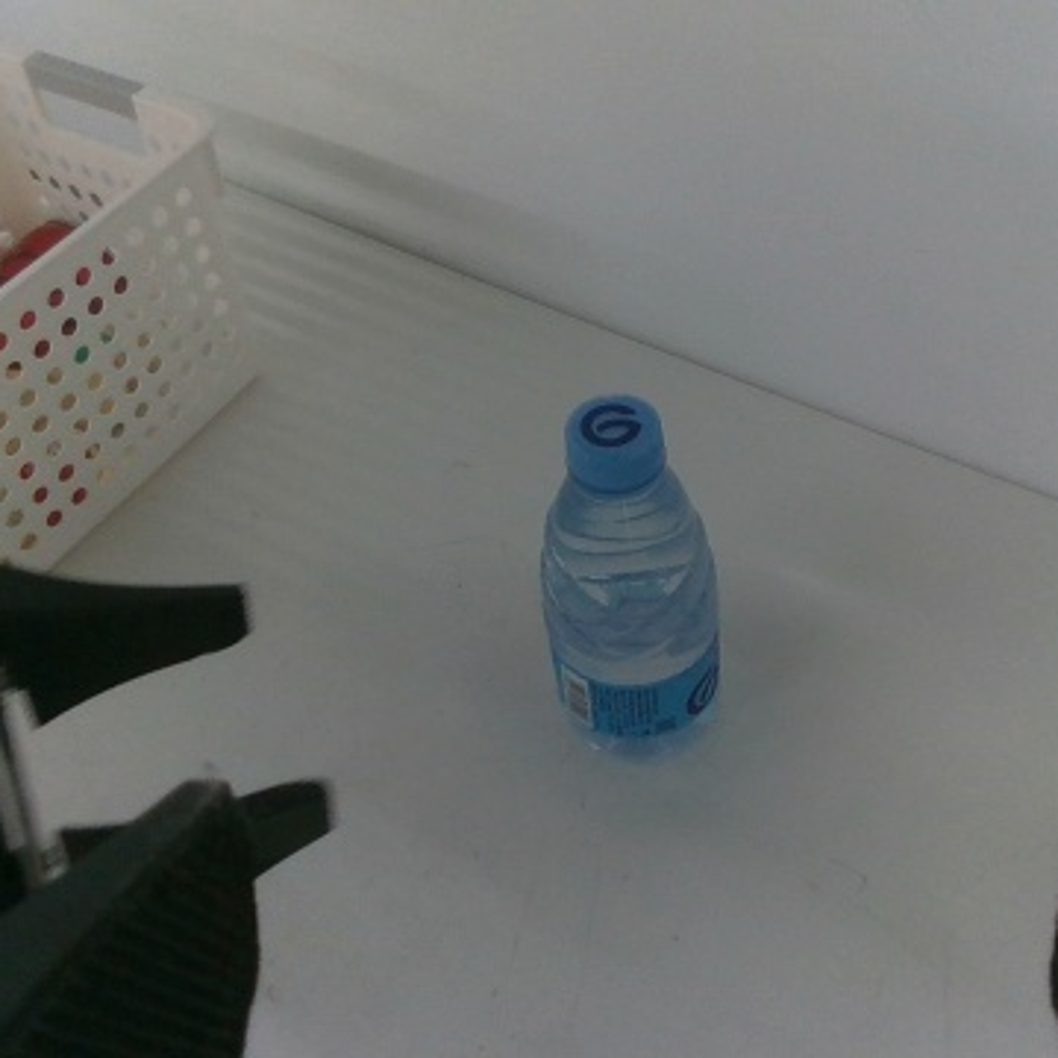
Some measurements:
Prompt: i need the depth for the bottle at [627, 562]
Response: 43.7 centimetres.

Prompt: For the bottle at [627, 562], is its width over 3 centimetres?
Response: Yes.

